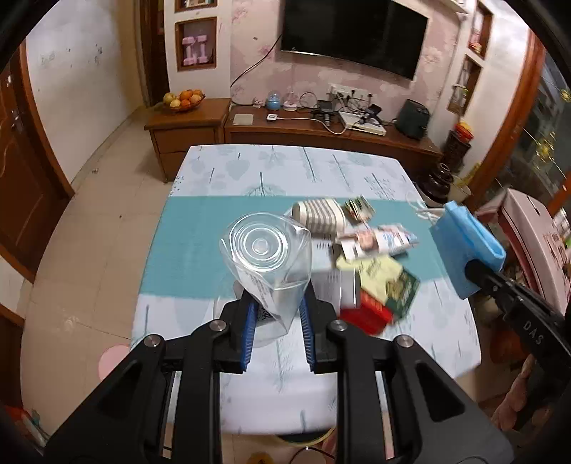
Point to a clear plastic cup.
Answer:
[266, 257]

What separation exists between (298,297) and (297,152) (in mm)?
562

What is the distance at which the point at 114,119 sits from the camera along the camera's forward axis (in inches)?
73.85

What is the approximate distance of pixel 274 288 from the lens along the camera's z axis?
102 mm

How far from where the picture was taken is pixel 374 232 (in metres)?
0.377

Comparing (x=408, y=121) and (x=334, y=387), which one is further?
(x=408, y=121)

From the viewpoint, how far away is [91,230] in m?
1.130

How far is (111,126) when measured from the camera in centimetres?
185.6

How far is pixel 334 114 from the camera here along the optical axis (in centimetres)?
159.4

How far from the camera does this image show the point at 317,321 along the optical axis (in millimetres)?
84

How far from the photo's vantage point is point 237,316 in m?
0.087

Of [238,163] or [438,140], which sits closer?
[238,163]

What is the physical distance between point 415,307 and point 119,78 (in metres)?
3.269

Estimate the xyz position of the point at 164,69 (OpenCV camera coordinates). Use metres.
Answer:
(-1.598, -2.172, 2.148)

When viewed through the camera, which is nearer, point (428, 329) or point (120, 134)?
point (428, 329)

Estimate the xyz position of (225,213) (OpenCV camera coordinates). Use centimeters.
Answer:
(-11.0, -2.6, 43.7)

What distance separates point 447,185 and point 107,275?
2611 mm

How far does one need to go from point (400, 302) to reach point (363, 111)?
5.822ft
